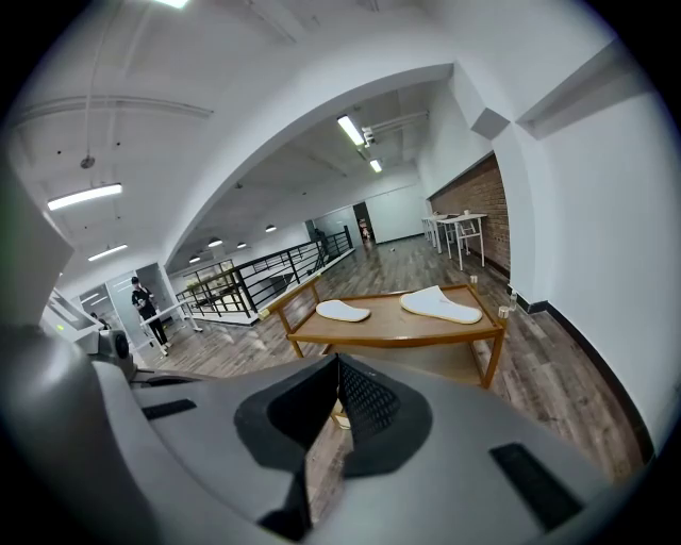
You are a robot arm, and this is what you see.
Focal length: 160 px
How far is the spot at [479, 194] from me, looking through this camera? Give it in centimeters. 173 centimeters or so.
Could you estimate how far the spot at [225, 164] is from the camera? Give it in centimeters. It's about 161 centimeters away.
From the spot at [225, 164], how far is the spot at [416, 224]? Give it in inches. Somewhere around 210 inches.
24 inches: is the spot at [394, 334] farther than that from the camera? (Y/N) N
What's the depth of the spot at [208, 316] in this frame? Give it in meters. It's 3.49 meters away.
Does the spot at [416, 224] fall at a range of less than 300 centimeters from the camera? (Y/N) N
